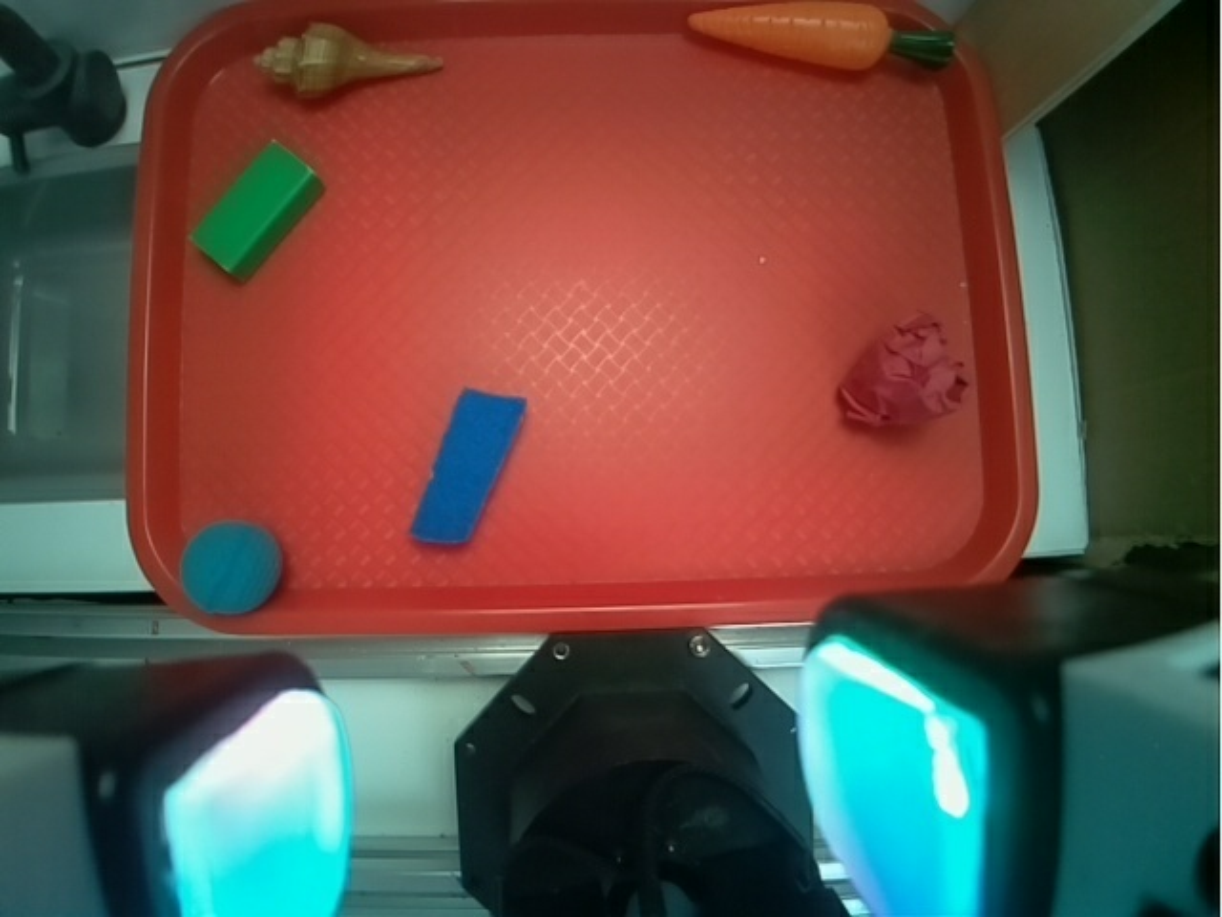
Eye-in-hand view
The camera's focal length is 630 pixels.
depth of the teal dimpled ball at (x=235, y=566)
Answer in cm.
25.7
From where this photo was taken, how far away is the red tray at (x=573, y=575)? Answer in cm.
27.9
What is the distance between the red tray at (x=573, y=575) and the green block at (x=254, y=211), measured point to point? Answer in cm.
21.6
4.5 cm of clearance, enough for the blue sponge at (x=472, y=469)? Return a boolean.
true
the teal dimpled ball at (x=235, y=566) how wide
Answer in cm.
4.2
Can you estimate how wide the crumpled red ball at (x=905, y=375) actually is? Answer in cm.
5.0
How long is the green block at (x=254, y=211) please? Answer in cm.
5.9
From this photo, how wide is the green block at (x=254, y=211)? Answer in cm.
3.3
